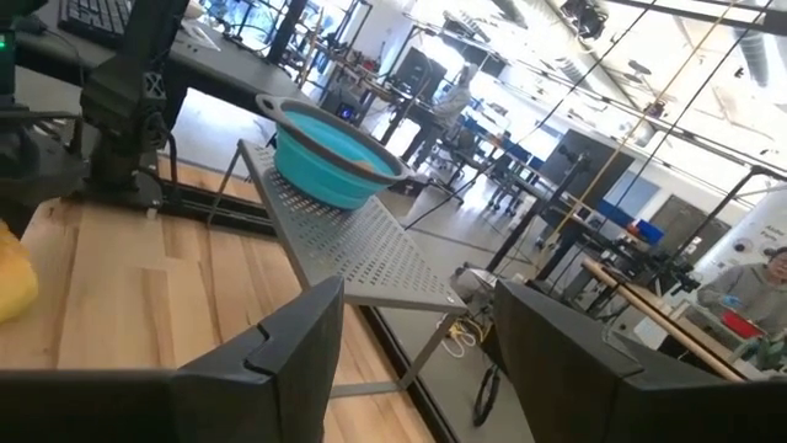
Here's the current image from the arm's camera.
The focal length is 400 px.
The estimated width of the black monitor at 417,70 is 46 cm.
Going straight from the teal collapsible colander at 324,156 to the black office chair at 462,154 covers 447 cm.
